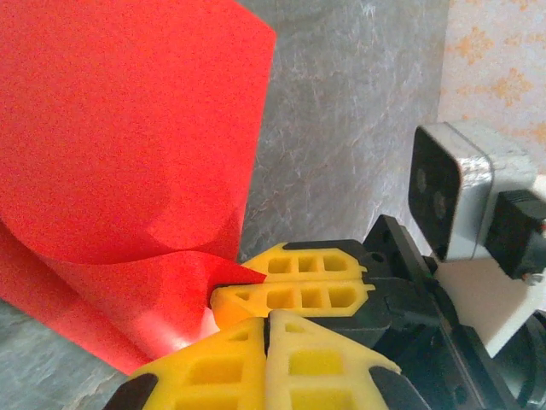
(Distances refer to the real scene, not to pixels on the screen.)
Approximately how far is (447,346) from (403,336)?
0.014 meters

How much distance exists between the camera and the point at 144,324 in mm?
111

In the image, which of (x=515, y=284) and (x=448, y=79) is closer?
(x=515, y=284)

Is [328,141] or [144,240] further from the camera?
[328,141]

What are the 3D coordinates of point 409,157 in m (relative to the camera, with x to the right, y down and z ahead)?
(0.180, -0.062, 0.428)

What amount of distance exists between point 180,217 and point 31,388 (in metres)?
0.066

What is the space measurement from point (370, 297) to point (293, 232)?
0.084 metres

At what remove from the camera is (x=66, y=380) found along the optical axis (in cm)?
10.1

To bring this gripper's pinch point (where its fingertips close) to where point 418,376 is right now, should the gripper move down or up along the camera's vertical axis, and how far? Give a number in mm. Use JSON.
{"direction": "down", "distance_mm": 33}

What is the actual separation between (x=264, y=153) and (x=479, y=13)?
0.584 m

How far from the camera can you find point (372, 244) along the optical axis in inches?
6.90

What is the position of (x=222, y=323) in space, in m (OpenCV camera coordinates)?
(-0.019, 0.047, 0.135)

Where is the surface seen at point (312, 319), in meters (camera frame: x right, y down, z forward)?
(0.015, 0.039, 0.117)

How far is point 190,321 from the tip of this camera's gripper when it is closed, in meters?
0.050

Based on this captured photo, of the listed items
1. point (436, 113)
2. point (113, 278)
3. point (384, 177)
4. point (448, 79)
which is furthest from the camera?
point (448, 79)

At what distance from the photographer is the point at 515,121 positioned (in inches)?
21.56

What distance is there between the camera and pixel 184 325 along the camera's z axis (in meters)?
0.128

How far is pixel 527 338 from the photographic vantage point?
0.140 meters

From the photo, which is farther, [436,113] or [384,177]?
[436,113]

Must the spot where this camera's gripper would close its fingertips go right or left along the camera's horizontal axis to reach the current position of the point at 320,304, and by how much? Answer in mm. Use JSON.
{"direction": "right", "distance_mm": 18}

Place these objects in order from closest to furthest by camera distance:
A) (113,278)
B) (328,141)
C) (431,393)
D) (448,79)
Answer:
(113,278) < (431,393) < (328,141) < (448,79)

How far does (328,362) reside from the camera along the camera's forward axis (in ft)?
0.233

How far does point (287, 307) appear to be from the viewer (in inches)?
5.15

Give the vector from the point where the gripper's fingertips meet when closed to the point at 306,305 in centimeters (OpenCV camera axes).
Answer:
(1.4, 0.5, 4.0)

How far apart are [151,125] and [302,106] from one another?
0.105 m

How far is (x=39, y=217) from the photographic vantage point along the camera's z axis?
0.087m

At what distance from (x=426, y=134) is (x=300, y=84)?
3.60 inches
